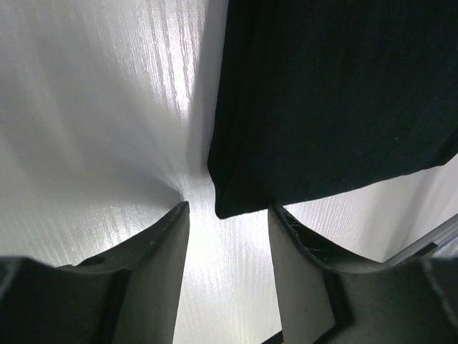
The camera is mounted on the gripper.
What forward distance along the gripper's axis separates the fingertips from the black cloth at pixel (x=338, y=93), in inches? 1.8 in
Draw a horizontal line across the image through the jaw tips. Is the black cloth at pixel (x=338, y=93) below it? no
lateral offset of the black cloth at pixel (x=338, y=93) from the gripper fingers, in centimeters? right: 5.9 cm
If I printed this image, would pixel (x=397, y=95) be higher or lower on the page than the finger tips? higher
